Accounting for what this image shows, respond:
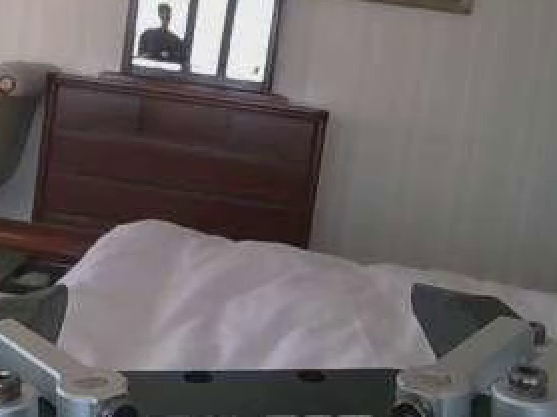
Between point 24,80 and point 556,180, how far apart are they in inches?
95.20

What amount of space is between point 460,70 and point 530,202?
0.690 metres

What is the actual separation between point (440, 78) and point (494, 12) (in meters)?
0.383

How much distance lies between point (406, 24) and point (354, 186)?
2.560 ft

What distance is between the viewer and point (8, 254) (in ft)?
11.517

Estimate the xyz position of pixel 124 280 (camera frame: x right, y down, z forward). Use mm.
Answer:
(-248, 114, 1264)

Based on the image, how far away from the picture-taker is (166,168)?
10.459 ft

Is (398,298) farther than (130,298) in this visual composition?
Yes

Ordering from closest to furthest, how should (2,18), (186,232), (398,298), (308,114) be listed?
(398,298) → (186,232) → (308,114) → (2,18)

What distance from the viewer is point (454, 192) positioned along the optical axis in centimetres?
375.3

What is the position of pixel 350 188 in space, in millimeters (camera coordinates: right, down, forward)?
(326, -99, 3727)

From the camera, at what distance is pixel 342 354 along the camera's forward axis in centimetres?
110.7

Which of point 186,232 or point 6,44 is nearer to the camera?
point 186,232

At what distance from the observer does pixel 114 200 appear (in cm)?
319.7

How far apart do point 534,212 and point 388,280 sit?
236.6 centimetres

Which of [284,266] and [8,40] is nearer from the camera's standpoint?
[284,266]

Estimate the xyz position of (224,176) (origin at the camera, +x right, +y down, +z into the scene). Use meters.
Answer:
(-0.223, -0.132, 3.207)

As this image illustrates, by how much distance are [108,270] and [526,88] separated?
9.364 feet

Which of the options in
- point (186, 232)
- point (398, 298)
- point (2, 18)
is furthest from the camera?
point (2, 18)

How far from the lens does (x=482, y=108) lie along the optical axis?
3.695m

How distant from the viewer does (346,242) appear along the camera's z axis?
3.767 metres

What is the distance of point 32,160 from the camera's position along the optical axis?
3.534 metres

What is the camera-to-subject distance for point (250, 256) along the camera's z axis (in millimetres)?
1554
